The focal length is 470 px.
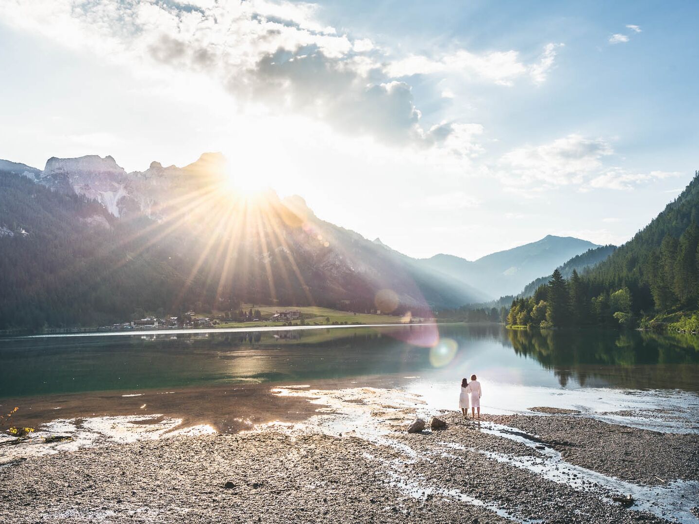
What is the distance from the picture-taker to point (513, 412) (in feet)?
121

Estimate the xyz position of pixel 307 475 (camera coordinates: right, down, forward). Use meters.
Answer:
(-1.95, 10.02, 21.82)

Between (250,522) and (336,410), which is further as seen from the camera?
(336,410)

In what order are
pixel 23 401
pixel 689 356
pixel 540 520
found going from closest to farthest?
pixel 540 520 < pixel 23 401 < pixel 689 356

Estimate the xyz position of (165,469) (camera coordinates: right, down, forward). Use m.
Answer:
(-9.14, 10.34, 23.09)

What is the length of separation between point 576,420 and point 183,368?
5751 centimetres

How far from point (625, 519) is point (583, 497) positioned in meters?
2.17

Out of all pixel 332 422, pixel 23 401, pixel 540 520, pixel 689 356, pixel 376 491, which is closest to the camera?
pixel 540 520

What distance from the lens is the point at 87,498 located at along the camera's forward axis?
19.4 meters

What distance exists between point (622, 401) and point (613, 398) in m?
1.49

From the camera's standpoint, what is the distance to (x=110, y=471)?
2290cm

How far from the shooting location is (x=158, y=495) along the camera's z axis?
64.4 feet

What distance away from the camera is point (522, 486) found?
65.1ft

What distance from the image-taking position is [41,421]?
3540 cm

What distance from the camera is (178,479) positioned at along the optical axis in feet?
71.1

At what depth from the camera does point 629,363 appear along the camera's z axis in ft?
217

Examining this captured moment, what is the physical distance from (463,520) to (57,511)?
50.6 feet

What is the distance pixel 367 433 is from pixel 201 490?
1270cm

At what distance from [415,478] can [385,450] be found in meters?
4.80

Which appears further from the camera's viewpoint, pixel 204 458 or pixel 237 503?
pixel 204 458

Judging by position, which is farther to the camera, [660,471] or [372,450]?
[372,450]

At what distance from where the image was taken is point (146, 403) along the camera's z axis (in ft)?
142

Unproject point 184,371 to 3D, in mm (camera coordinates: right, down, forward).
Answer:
(-24176, 16204, 68292)
